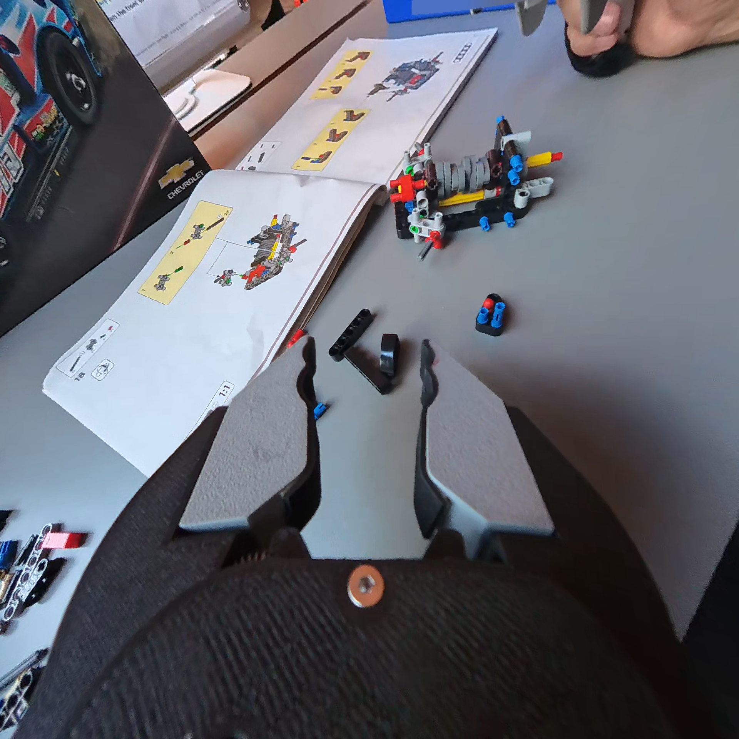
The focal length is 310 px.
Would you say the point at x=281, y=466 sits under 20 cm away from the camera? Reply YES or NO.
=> YES
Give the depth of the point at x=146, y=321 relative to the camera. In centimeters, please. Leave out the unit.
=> 25.9
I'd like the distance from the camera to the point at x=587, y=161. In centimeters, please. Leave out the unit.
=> 22.1
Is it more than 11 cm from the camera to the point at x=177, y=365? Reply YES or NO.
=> YES
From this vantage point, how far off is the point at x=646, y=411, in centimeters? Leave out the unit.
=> 14.5
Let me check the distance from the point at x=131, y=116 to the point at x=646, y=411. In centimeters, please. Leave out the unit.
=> 44.3
